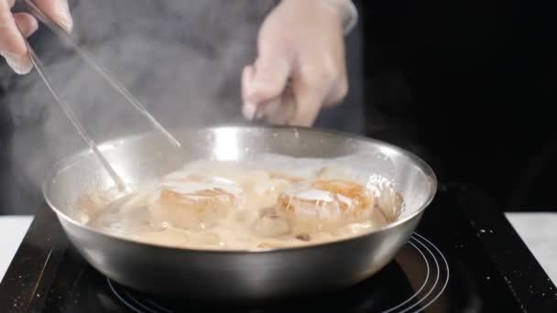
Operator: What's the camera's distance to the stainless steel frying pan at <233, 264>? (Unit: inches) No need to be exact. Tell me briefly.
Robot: It's about 26 inches away.
